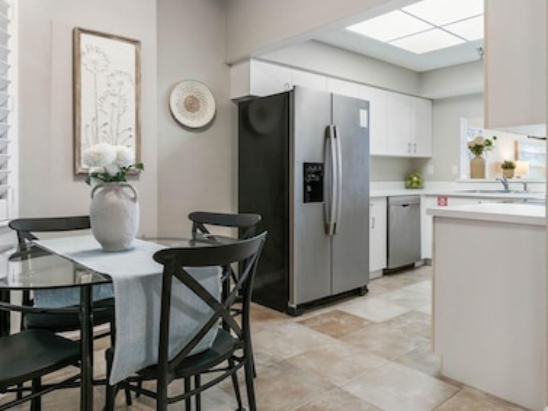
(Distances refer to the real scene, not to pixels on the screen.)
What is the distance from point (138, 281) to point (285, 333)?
5.80ft

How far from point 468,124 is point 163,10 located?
13.3 feet

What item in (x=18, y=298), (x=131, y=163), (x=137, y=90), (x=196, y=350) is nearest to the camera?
(x=196, y=350)

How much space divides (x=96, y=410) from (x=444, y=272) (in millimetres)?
1944

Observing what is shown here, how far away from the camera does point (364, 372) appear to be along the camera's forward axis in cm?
243

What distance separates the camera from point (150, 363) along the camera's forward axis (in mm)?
1597

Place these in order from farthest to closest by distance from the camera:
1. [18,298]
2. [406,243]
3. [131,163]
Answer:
[406,243], [18,298], [131,163]

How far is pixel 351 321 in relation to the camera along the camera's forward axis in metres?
3.28

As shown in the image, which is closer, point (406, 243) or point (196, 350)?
point (196, 350)

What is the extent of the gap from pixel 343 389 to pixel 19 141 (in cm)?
236

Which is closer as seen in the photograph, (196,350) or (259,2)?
(196,350)

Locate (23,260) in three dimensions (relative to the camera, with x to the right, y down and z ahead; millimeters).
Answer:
(-1040, 224, 1907)

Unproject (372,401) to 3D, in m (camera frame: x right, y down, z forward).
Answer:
(0.51, 0.99, 2.13)

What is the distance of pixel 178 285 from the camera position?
1653 mm

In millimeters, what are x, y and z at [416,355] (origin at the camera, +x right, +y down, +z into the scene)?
(920, 946, 2619)

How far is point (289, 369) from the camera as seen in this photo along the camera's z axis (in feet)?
8.27

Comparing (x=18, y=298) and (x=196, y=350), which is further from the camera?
(x=18, y=298)

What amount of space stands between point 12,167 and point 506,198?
4286 mm

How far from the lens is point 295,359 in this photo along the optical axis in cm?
265

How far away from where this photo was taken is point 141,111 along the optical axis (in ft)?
10.9

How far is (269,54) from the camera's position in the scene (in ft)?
12.5

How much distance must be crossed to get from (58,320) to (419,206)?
406 centimetres

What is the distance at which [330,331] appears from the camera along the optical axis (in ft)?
10.1
